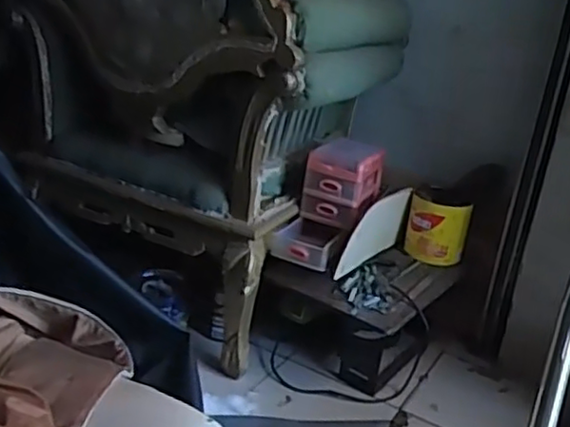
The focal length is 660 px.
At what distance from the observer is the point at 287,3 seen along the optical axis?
1.192 metres

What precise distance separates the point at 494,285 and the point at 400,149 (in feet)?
1.364

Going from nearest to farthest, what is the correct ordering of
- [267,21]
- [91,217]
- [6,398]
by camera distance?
[6,398] → [267,21] → [91,217]

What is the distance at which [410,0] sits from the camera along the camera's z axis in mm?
1620

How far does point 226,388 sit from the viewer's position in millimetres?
1417

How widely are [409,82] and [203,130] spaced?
1.825 feet

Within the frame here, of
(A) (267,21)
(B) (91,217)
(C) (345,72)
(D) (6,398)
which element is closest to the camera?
(D) (6,398)

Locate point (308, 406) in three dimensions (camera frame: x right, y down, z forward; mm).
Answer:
(54, 418, 1429)

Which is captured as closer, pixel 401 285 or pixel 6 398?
pixel 6 398

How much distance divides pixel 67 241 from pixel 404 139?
908 millimetres

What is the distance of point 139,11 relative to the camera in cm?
138.1

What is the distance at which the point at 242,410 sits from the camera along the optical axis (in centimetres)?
135.8

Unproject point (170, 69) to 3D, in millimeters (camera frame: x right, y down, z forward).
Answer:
(-232, -296, 1367)

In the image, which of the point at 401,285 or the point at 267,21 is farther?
the point at 401,285

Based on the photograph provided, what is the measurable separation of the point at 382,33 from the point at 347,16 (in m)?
0.172

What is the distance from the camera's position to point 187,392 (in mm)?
1156

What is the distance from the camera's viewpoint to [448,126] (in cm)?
162.8

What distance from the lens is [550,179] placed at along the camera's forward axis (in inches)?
57.33

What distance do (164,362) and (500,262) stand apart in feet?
2.813

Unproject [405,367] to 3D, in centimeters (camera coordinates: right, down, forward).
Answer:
(29.0, 36.6, 155.0)

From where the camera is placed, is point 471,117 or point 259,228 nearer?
point 259,228

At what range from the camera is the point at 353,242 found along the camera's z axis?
1.381 m

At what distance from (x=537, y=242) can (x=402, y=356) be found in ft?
1.385
